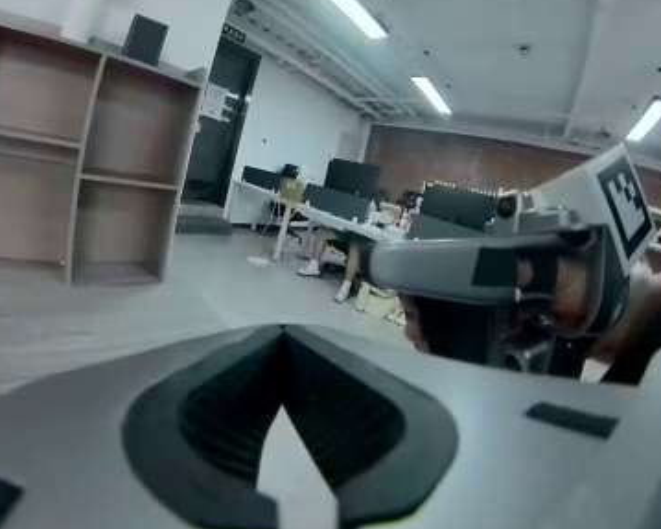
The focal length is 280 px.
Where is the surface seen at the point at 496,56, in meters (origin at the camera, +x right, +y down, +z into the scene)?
(1.915, -2.076, 2.313)

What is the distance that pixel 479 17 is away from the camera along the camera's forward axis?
5.820 feet

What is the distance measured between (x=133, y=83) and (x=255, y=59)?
3.639m

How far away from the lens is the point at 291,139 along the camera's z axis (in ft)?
13.700

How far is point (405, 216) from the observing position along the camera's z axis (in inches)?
93.31

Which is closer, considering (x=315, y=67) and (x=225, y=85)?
(x=225, y=85)

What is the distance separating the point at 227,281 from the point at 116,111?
2007 mm

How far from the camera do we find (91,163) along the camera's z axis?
0.492m

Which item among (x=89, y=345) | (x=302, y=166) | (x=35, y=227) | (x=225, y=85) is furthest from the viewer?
(x=302, y=166)

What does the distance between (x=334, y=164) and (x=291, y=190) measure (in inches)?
22.06

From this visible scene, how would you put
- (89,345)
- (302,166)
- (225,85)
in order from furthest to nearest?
(302,166) > (225,85) > (89,345)

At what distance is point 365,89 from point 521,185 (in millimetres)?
3044

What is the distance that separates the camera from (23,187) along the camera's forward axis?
0.382 meters

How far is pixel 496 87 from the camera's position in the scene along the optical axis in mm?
3011

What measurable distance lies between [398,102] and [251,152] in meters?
2.741

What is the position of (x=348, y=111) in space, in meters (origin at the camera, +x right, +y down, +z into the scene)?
(0.443, -2.922, 4.883)

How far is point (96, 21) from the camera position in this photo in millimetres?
348

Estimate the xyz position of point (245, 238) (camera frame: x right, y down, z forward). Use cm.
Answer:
(-117.3, -33.4, 376.3)

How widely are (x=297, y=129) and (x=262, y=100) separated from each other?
84.1 cm

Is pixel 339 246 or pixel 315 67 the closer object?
pixel 339 246

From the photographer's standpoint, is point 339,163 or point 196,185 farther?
point 196,185

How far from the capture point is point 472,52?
2.380 m

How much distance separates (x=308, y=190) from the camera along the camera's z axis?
9.369 ft
